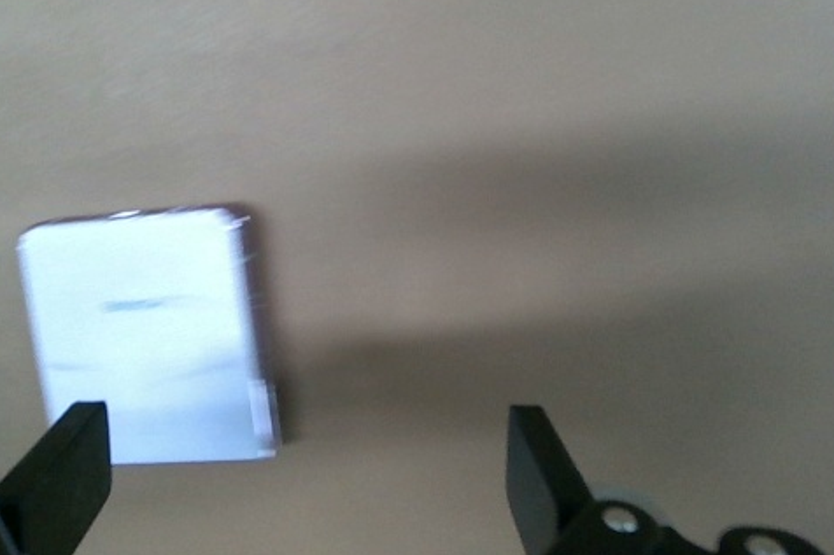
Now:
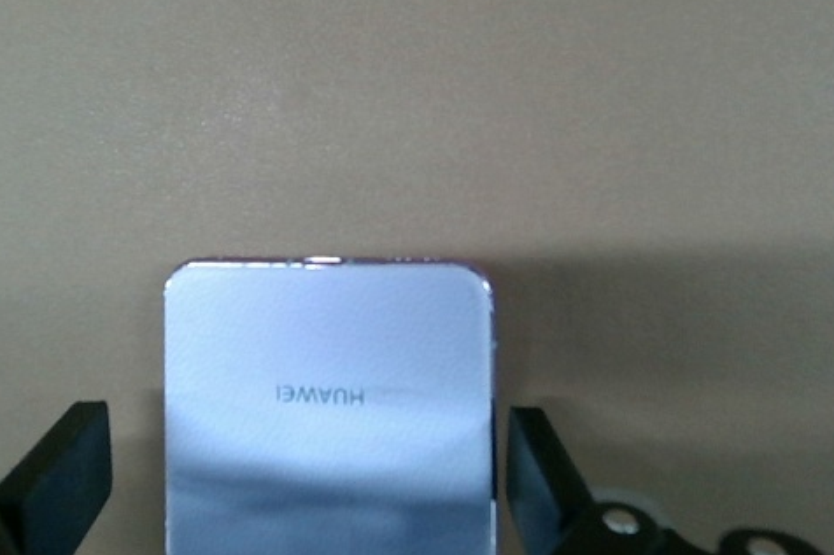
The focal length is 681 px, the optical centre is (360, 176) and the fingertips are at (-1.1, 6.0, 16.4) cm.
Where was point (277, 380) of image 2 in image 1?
[102, 299]
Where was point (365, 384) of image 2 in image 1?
[160, 295]
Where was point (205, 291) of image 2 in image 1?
[44, 245]
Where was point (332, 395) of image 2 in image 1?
[139, 305]
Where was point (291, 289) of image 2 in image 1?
[101, 237]
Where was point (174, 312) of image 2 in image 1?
[26, 260]
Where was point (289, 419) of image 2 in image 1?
[113, 325]
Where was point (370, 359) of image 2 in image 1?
[161, 278]
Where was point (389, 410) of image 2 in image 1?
[180, 311]
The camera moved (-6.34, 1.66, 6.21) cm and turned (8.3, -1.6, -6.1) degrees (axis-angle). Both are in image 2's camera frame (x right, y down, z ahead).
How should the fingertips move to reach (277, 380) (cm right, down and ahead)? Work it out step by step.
Match in image 1: (102, 299)
Lens distortion: small
With the camera's turn undone = (102, 299) rotated by (-8.3, 1.6, 6.1) degrees = (98, 374)
Shift in x = 98 - 277 = -179 px
Pixels from centre = 98 - 360 = -262 px
Depth = (focal length · move right - pixels from centre · move ahead) / shift = (681 · (-6.34) - (-262) · 6.21) / (-179) = (-4317.54 - (-1627.02)) / (-179) = -2690.52 / (-179) = 15.0 cm
Right of the camera = (x - centre x) · depth / focal length = (277 - 360) · 15.0 / 681 = -1.8 cm
Down from the camera = (y - centre y) · depth / focal length = (380 - 176) · 15.0 / 681 = 4.5 cm
From the fingertips = (right, down, depth) - fingertips = (-1.8, 4.5, 15.0) - (-1.1, 6.0, 16.4) = (-0.7, -1.5, -1.4) cm
Between the fingers? maybe
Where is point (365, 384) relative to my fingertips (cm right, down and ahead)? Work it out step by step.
Match in image 1: (160, 295)
Lens distortion: small
With the camera's turn undone = (160, 295) rotated by (-8.3, 1.6, 6.1) degrees = (157, 377)
Shift in x = 157 - 365 = -208 px
Pixels from centre = 157 - 360 = -203 px
Depth = (focal length · move right - pixels from centre · move ahead) / shift = (681 · (-6.34) - (-203) · 6.21) / (-208) = (-4317.54 - (-1260.63)) / (-208) = -3056.91 / (-208) = 14.7 cm
Right of the camera = (x - centre x) · depth / focal length = (365 - 360) · 14.7 / 681 = 0.1 cm
Down from the camera = (y - centre y) · depth / focal length = (384 - 176) · 14.7 / 681 = 4.5 cm
From the fingertips = (right, down, depth) - fingertips = (0.1, 4.5, 14.7) - (-1.1, 6.0, 16.4) = (1.2, -1.5, -1.7) cm
Between the fingers? maybe
